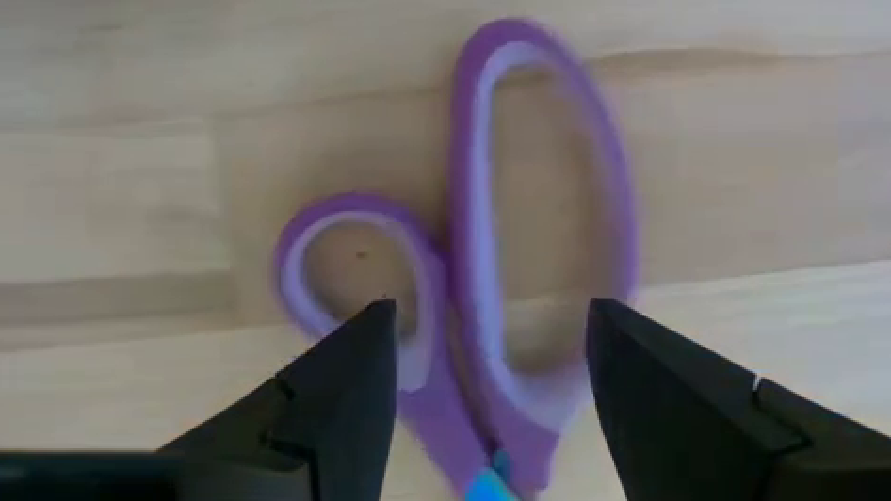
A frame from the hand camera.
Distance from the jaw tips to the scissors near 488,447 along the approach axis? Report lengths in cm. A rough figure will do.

Ignoring sideways offset, the scissors near 488,447 is ahead of the fingertips along the gripper's axis by 2 centimeters.

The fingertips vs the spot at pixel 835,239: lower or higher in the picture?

The fingertips are lower in the picture.

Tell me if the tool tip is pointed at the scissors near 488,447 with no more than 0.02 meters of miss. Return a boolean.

False

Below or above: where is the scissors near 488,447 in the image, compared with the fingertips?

In the image, the scissors near 488,447 is below the fingertips.

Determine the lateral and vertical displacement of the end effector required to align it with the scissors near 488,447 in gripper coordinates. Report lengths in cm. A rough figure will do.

To line the gripper up with the scissors near 488,447 in its own frame, it should move 1 centimeter to the right and 4 centimeters down.

